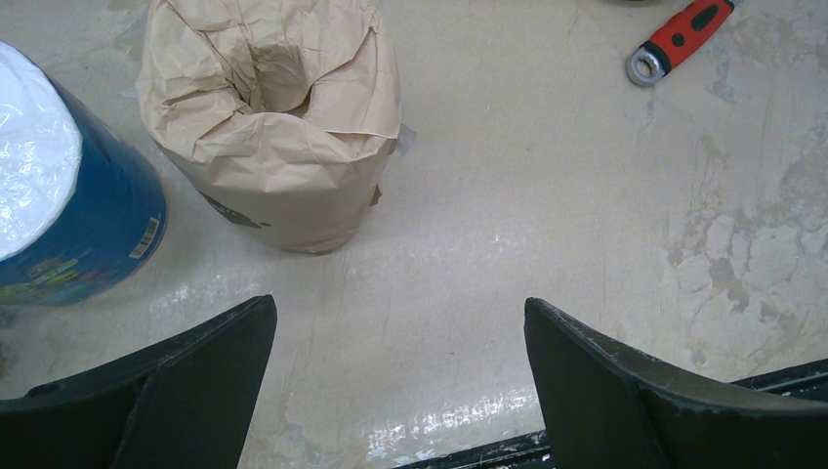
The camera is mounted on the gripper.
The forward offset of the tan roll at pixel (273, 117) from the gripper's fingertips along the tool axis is 0.059 m.
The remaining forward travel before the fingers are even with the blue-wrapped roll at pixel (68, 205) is 0.039 m.
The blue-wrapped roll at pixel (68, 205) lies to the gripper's left.
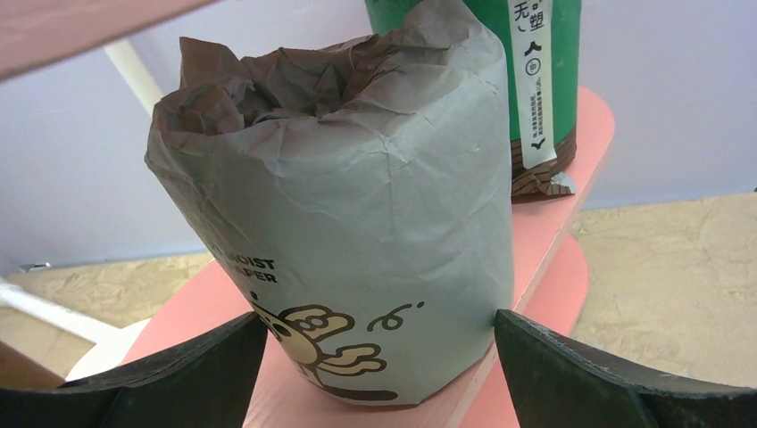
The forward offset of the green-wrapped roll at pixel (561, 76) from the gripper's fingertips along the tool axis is 0.120 m.
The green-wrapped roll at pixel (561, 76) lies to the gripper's right.
